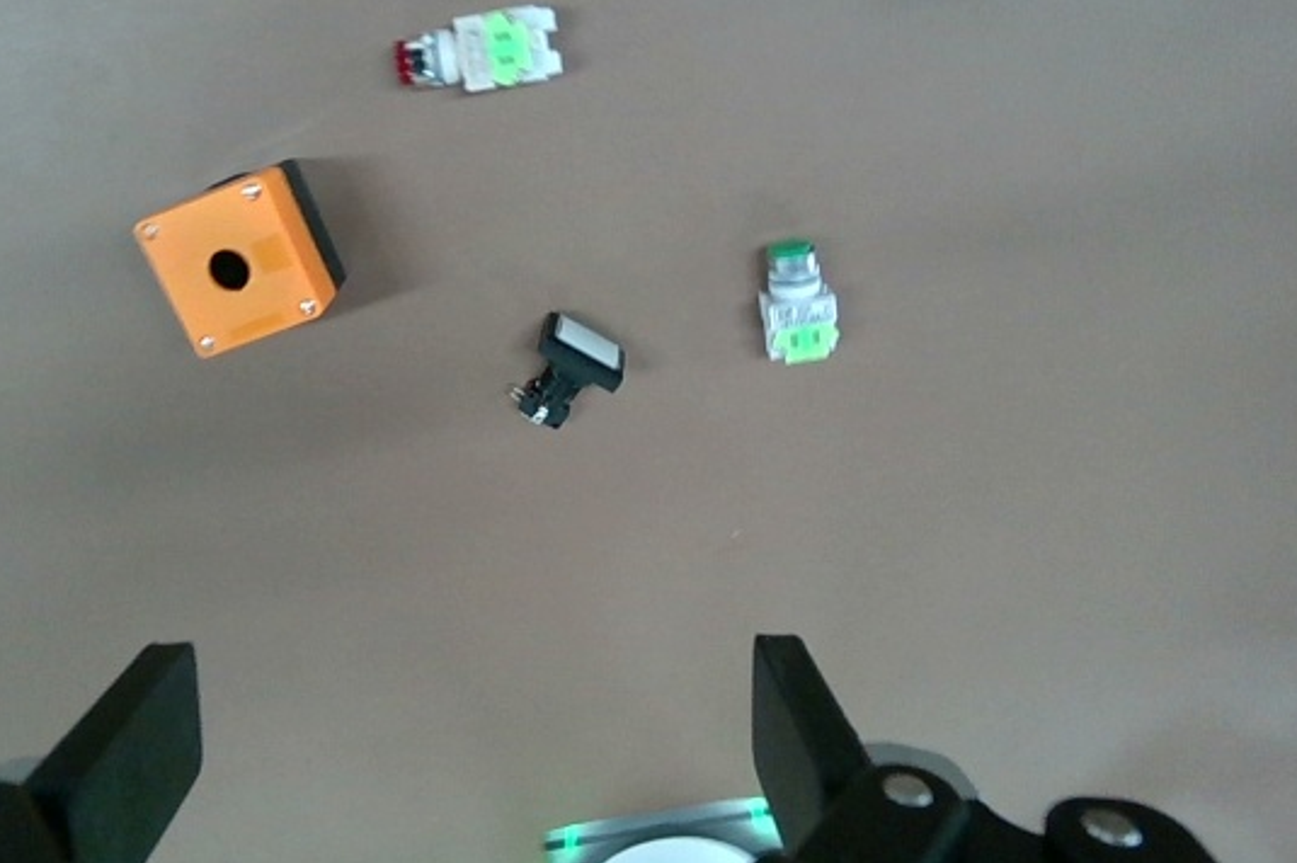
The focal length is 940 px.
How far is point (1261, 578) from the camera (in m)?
0.592
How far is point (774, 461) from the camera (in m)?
0.569
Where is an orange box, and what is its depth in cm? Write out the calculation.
Pixel: (246, 260)
Edge pixels: (167, 295), (322, 226)
Size in the image = √((322 - 167)² + (295 - 226)²) = 170 px
True size ≈ 8.6 cm
Depth = focal length · true size / size in the image = 940 · 8.6 / 170 = 47.6 cm
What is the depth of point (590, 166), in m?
0.516
